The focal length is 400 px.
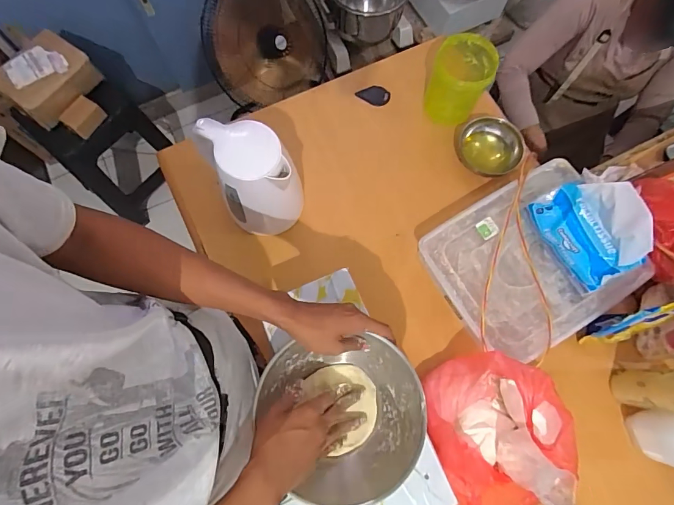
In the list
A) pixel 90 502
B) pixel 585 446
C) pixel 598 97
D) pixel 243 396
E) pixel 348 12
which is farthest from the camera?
pixel 348 12

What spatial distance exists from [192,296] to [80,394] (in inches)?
7.63

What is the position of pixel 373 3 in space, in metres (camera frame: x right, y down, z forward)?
(0.141, -0.951, 1.513)

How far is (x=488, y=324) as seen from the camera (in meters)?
0.701

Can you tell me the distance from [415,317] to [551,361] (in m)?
0.293

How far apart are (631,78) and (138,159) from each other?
1775 millimetres

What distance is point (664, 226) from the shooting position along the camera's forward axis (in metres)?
0.705

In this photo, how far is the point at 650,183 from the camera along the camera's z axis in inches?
28.67

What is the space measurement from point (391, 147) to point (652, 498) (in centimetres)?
81.7

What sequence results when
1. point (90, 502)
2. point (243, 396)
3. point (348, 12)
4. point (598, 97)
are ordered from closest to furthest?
point (90, 502) < point (243, 396) < point (598, 97) < point (348, 12)

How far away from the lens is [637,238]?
2.094 feet

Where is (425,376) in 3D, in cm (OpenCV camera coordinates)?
(15.9, 22.3, 71.4)

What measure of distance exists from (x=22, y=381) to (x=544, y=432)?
0.732 meters

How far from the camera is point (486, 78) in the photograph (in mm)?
752

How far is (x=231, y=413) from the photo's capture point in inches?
18.67

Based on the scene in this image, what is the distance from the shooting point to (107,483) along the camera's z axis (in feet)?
0.899

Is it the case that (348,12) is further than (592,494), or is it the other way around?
(348,12)

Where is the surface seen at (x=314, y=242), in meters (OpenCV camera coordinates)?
(-0.047, -0.021, 0.838)

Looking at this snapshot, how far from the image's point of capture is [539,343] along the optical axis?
70.3 cm

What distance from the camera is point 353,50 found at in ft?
5.573

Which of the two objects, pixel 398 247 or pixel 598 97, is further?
pixel 598 97

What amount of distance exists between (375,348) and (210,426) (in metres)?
0.253

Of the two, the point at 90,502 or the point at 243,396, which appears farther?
the point at 243,396
